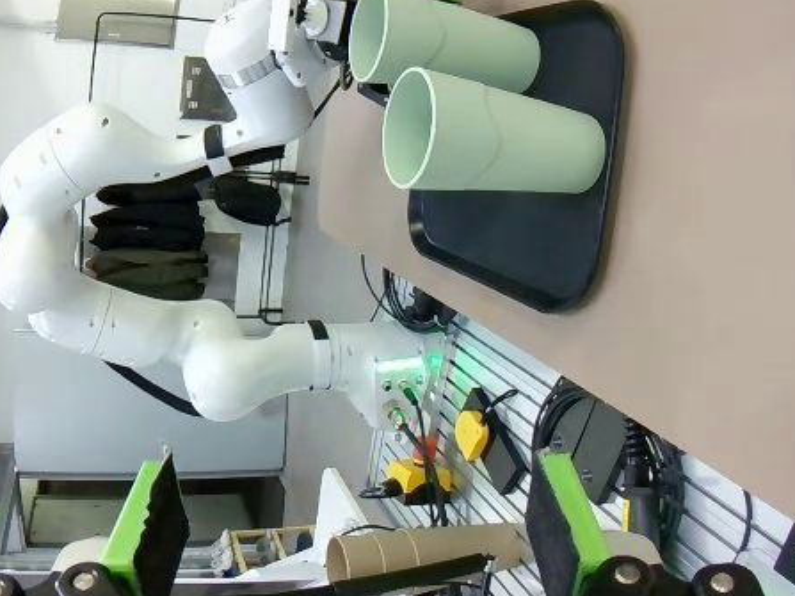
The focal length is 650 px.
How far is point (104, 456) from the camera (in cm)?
421.4
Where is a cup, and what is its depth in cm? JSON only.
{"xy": [456, 132], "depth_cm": 41.4}
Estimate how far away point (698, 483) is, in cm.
52.6
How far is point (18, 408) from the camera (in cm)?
398.5
